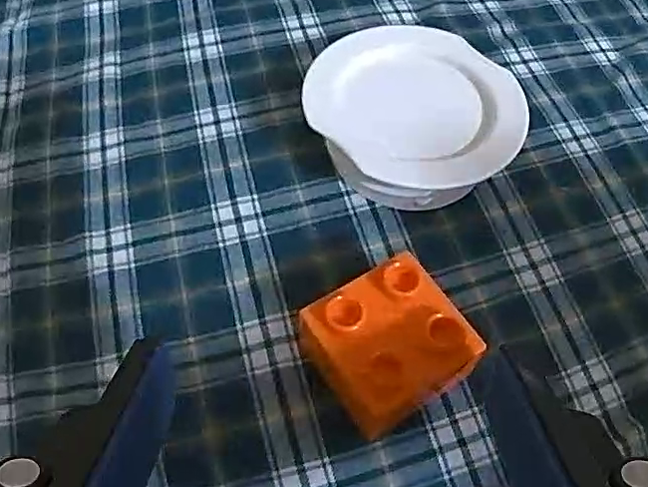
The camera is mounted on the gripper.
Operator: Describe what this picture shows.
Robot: An orange toy brick sits between two dark gripper fingers on a plaid cloth, with a round white dish-like object behind it.
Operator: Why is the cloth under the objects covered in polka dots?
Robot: The cloth doesn't have polka dots; it has a plaid pattern.
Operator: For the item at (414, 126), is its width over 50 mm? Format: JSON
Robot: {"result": true}
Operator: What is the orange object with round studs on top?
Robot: A toy building block
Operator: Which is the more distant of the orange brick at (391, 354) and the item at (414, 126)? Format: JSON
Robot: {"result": "item at (414, 126)"}
